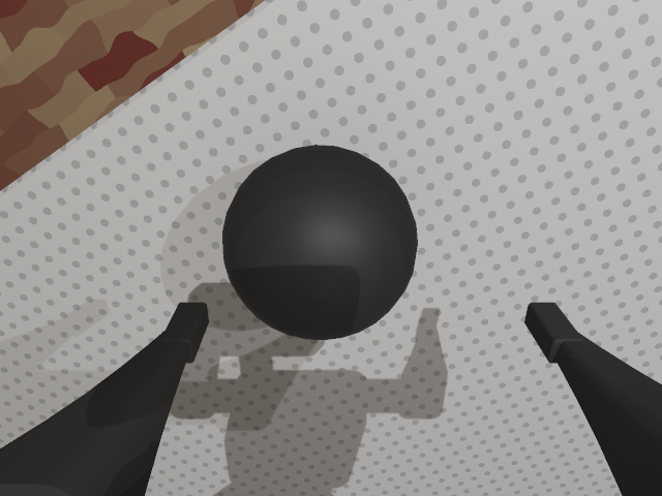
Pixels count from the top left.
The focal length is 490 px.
If the hand keeps moving straight where it points, how far until the fingertips are level with the ball?
About 1.4 centimetres
Estimate the camera's range to the surface at (x=168, y=445).
About 26.3 centimetres
Compute the lateral displacement of the ball from the center of the fingertips.
Left by 1.3 centimetres
For alignment with the surface at (x=323, y=31), would you move the gripper left or right?
Left
remaining TCP advance to the surface at (x=323, y=31)?
About 7.6 centimetres
tcp to the surface at (x=336, y=463) along the approach axis, how far
About 8.1 centimetres
